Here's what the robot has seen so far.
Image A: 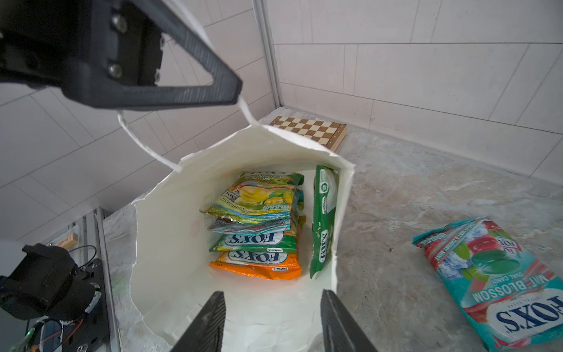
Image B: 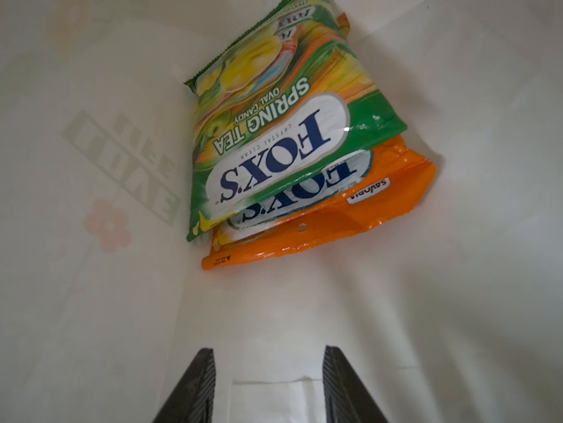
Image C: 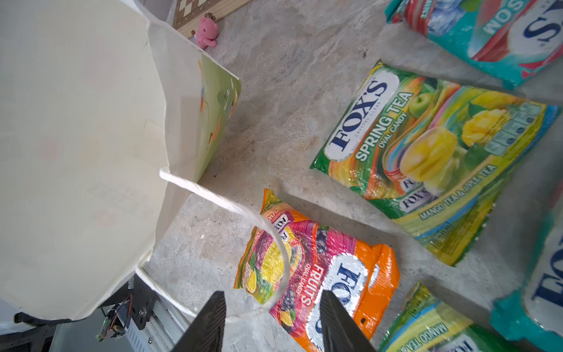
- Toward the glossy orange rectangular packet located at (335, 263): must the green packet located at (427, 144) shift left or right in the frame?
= left
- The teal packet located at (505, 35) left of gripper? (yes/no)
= No.
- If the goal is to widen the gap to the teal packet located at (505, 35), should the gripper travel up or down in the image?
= down
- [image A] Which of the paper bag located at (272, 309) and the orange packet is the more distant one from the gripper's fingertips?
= orange packet
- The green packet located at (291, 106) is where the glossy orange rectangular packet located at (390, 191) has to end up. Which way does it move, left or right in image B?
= left
